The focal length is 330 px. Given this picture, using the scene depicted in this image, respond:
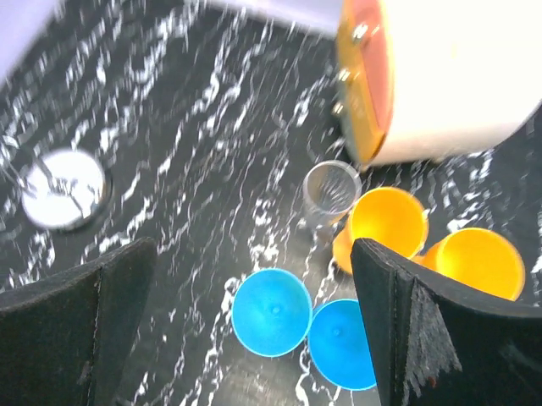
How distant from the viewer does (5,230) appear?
546 mm

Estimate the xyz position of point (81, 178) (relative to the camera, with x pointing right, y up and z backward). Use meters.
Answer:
(-0.311, 0.046, -0.541)

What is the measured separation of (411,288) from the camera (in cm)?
9.2

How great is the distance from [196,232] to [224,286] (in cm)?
9.7

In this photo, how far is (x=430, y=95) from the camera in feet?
1.10

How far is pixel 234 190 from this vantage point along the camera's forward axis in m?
0.55

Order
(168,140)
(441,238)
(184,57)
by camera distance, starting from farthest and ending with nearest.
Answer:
(184,57) → (168,140) → (441,238)

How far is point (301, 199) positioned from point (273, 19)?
374 mm

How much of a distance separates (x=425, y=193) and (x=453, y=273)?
0.16m

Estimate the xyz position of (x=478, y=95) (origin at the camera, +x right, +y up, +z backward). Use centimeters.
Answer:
(21.4, 11.5, -34.1)

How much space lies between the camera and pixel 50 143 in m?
0.59

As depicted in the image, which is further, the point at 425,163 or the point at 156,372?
the point at 425,163

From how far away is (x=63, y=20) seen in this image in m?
0.67

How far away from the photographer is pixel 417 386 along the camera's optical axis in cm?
8.8

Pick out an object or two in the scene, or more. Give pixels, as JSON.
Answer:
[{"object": "clear glass", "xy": [330, 190]}, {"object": "glasses", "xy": [254, 330]}]

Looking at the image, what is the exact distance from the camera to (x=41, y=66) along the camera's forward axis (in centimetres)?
64.1

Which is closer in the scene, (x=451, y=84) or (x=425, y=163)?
(x=451, y=84)

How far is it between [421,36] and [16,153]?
66.1 centimetres
